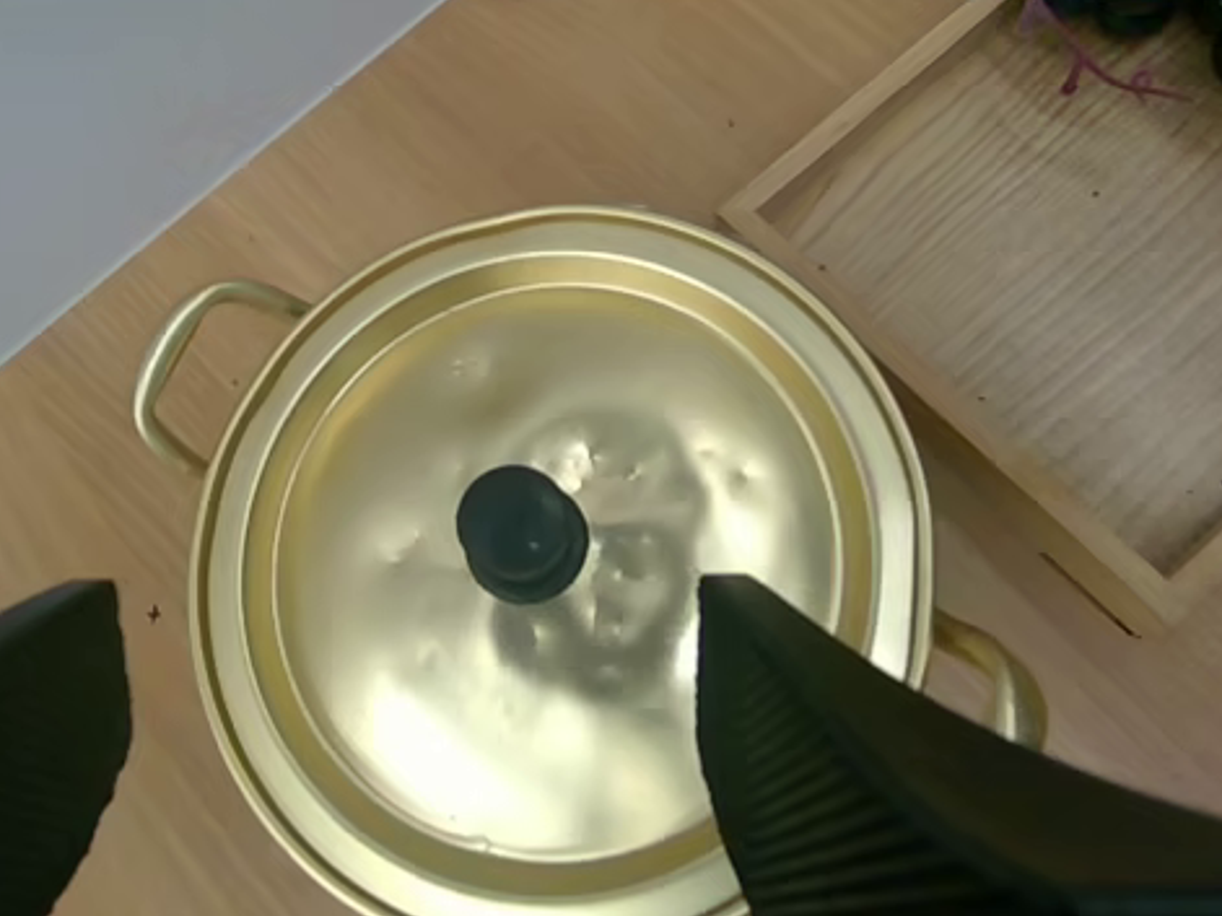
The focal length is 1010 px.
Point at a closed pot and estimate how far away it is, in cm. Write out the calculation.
Position in the image: (706, 406)
Opposite edges: (316, 882), (784, 276)
Apparent size = √((784 − 316)² + (882 − 276)²) = 766 px
True size ≈ 17.4 cm
Distance from the camera = focal length × true size ÷ apparent size = 1010 × 17.4 ÷ 766 = 22.9 cm
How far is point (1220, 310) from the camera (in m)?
0.28
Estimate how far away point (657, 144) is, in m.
0.35
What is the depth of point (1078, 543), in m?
0.25
